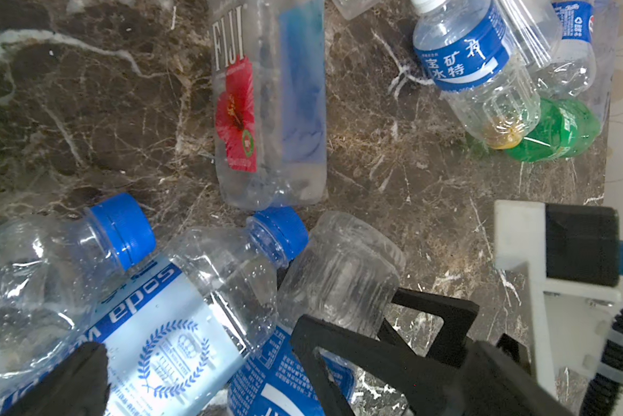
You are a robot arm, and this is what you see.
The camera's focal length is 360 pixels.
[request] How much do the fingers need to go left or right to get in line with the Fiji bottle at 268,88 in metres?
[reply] left by 0.006 m
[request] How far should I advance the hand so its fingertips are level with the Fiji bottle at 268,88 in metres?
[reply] roughly 0.106 m
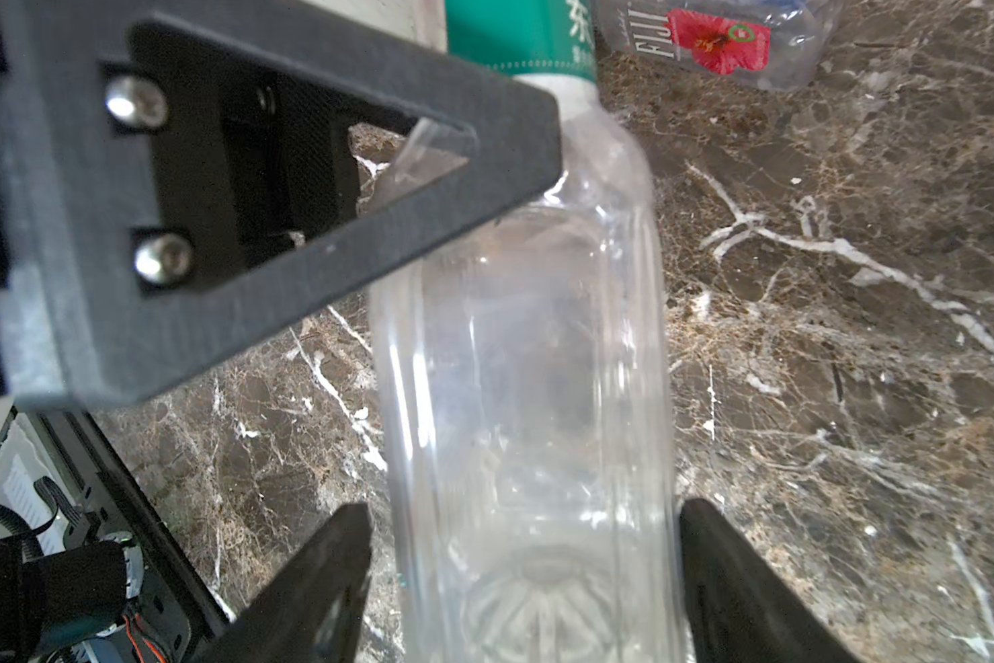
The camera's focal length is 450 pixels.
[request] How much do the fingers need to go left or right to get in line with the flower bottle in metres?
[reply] right by 0.098 m
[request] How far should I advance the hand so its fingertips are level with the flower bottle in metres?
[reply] roughly 0.184 m
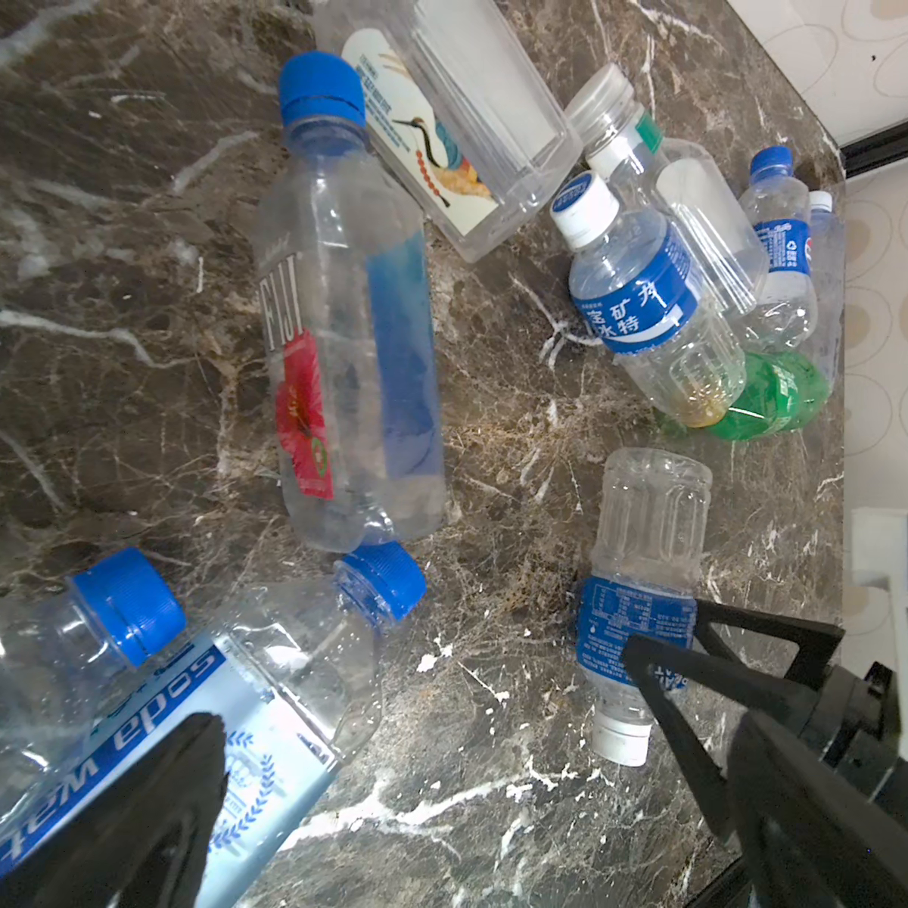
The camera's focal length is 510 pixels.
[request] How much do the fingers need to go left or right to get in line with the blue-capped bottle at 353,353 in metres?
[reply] left by 0.038 m
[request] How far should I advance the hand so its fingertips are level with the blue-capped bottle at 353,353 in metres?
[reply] roughly 0.102 m
